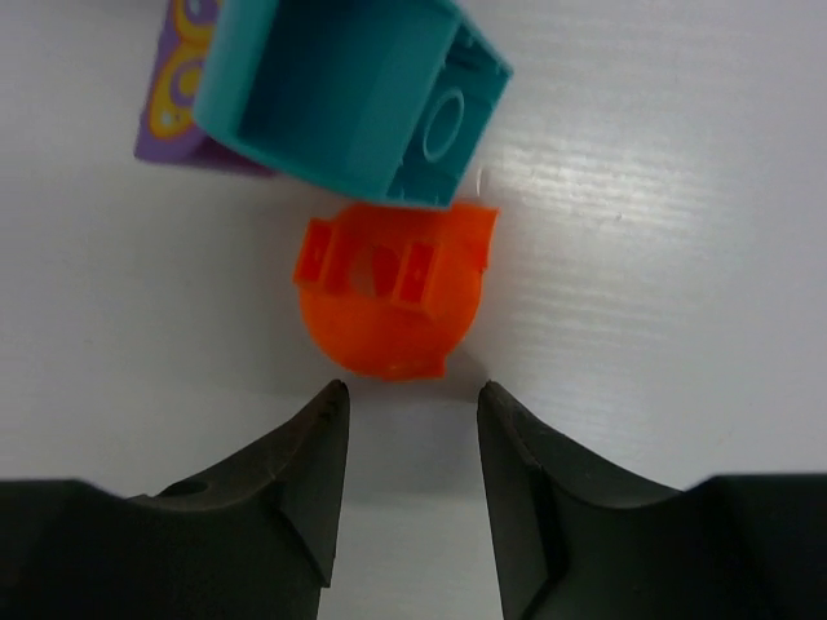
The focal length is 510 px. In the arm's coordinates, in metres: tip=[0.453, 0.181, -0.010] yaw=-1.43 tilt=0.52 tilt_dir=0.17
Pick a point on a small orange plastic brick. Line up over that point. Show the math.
Small orange plastic brick: at (389, 278)
Where the gripper would land: (413, 386)
Offset right in the picture ≈ -0.005 m
Offset up in the picture ≈ 0.039 m
Picture right, in the arm's axes = (cos(yaw), sin(yaw)) = (cos(-1.43), sin(-1.43)) = (0.140, -0.990)
Picture up, in the arm's axes = (-sin(yaw), cos(yaw)) = (0.990, 0.140)
Move = offset right · picture right + offset up · picture up = -0.005 · (0.140, -0.990) + 0.039 · (0.990, 0.140) = (0.038, 0.010) m
Goal = tip + move = (0.453, 0.181) + (0.038, 0.010) = (0.491, 0.191) m
Distance to move = √(0.038² + 0.010²) = 0.039 m
Lined up before the move (within 0.02 m)? 0.039 ≥ 0.02, so no
